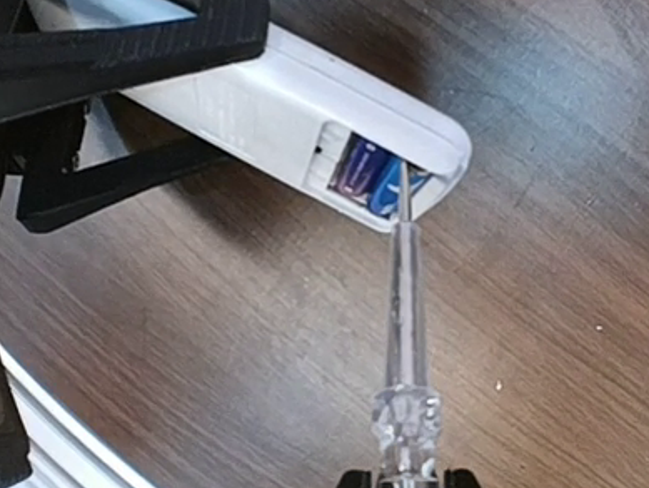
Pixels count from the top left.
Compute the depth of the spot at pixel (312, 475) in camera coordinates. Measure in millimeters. Around 228mm.
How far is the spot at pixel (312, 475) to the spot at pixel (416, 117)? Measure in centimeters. I get 16.7cm.
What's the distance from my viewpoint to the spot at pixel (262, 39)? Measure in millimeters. That's 116mm.
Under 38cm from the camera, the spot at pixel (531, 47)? Yes
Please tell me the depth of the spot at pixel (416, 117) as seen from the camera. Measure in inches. Looks like 4.7in.
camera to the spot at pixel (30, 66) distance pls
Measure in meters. Looks like 0.095m.
